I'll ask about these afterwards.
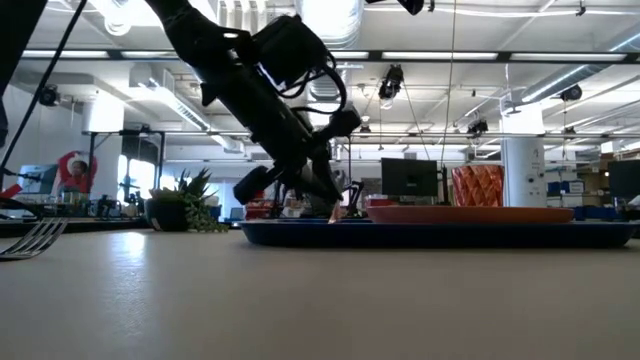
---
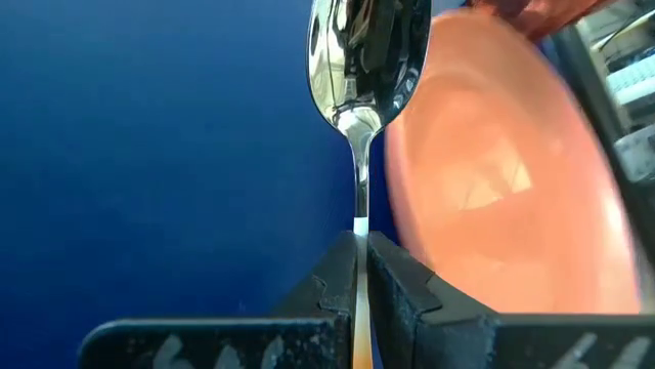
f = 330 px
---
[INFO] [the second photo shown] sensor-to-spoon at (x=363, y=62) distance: 103 mm
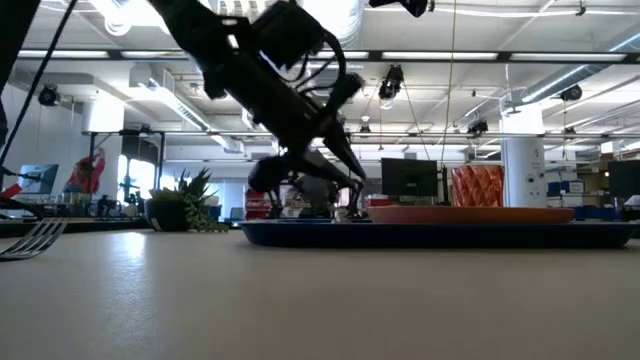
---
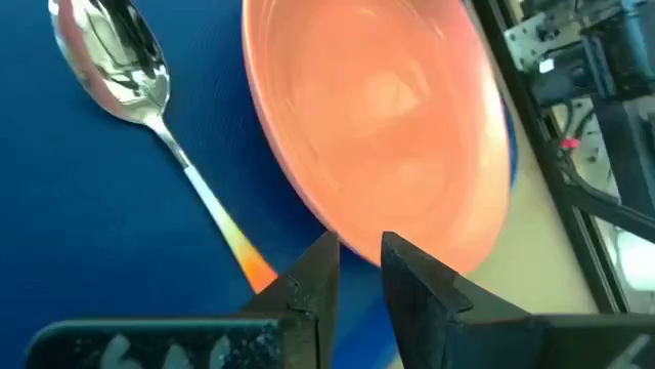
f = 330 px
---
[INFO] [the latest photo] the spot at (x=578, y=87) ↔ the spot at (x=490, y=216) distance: 267 mm
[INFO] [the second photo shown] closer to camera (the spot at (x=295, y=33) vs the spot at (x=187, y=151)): The spot at (x=187, y=151)
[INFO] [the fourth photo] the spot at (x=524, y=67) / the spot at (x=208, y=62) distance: 440 mm
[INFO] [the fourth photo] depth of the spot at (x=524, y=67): 445 mm
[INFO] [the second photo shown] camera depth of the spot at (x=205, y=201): 142 mm
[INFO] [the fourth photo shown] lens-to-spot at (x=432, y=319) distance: 63 mm
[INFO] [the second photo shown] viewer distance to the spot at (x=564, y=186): 275 mm
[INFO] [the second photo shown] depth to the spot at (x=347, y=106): 106 mm
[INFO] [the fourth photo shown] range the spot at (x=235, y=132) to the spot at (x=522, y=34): 470 mm
